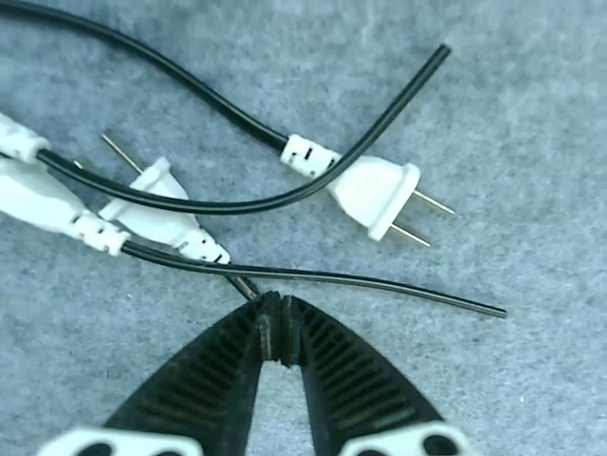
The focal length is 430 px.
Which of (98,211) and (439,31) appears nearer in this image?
(439,31)

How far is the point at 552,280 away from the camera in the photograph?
0.15 meters

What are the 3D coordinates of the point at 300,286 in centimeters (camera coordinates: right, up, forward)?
(-0.5, -2.1, 15.4)

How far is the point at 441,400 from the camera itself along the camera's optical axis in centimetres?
17.7

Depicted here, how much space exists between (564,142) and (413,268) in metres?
0.06

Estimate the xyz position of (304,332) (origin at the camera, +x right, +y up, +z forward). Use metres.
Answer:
(-0.003, -0.027, 0.111)

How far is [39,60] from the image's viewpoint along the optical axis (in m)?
0.12

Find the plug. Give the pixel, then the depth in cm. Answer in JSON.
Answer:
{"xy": [375, 195], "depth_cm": 12.8}

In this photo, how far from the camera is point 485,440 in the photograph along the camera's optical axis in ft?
0.61

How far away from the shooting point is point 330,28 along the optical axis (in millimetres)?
117

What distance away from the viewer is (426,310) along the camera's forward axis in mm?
158

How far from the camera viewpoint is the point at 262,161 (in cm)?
13.3

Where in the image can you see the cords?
[312,276]

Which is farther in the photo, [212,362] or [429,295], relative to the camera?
[429,295]

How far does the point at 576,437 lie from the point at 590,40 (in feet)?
0.53

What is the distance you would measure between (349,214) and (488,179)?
1.81 inches

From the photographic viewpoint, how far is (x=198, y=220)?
5.59 inches

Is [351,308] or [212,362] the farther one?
[351,308]

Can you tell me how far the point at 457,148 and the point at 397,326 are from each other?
6.9 cm
